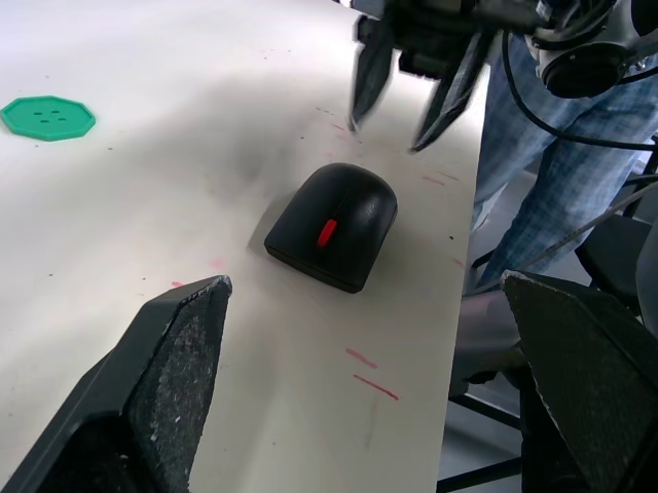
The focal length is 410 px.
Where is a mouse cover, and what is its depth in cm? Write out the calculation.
Location: (350, 200)
Endpoints: (291, 199), (381, 244)
Span in the image = sqrt((381 - 291)^2 + (244 - 199)^2) = 101 px
Physical span ≈ 6.1 cm
Distance = focal length * physical span / span in the image = 410 * 6.1 / 101 = 24.8 cm
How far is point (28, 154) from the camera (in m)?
0.229
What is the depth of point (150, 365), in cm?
6.2
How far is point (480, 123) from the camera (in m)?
0.468
